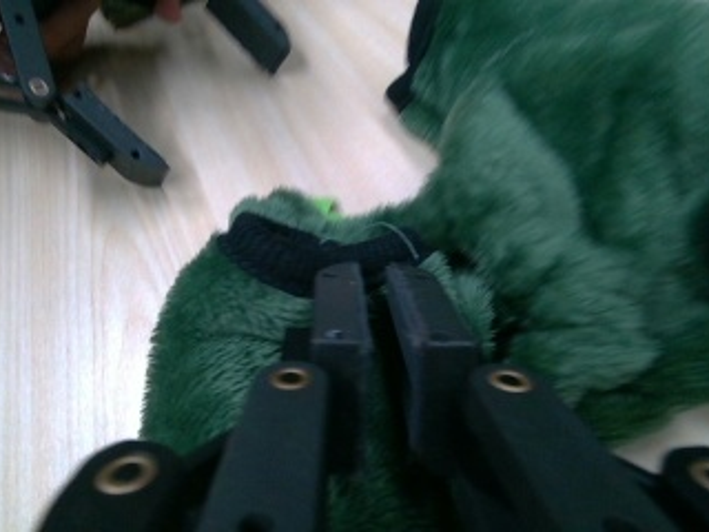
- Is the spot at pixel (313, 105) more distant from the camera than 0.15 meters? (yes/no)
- yes
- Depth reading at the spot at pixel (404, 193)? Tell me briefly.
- About 0.172 meters.
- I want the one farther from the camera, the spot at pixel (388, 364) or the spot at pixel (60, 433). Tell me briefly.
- The spot at pixel (60, 433), I'd say.
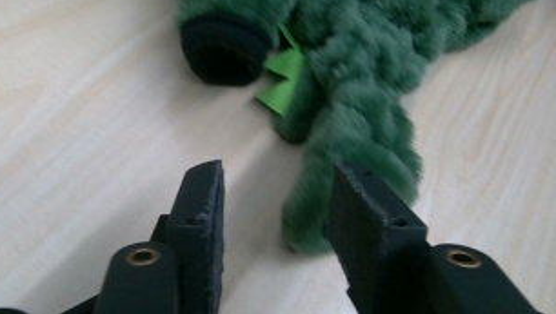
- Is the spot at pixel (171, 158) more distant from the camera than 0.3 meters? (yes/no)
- no
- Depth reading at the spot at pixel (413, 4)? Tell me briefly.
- About 0.186 meters.
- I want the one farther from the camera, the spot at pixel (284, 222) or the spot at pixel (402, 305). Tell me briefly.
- The spot at pixel (284, 222), I'd say.
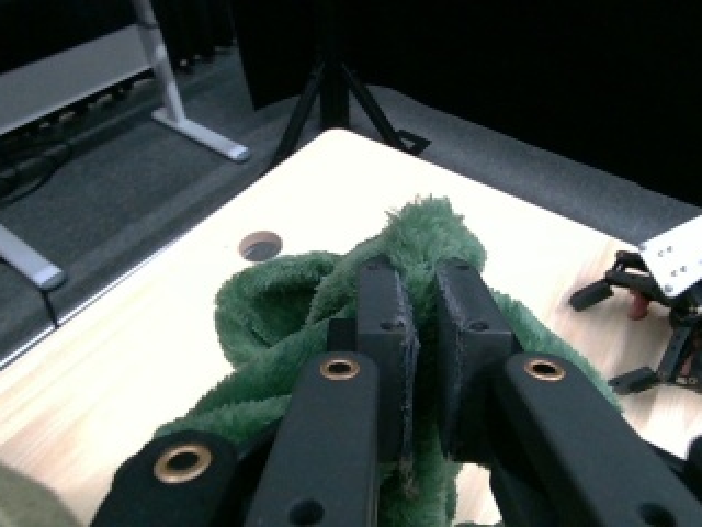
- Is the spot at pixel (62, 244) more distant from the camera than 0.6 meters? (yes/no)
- yes
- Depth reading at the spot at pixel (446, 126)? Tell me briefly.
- About 1.886 meters.
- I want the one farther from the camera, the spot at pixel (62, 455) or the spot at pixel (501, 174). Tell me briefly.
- The spot at pixel (501, 174), I'd say.
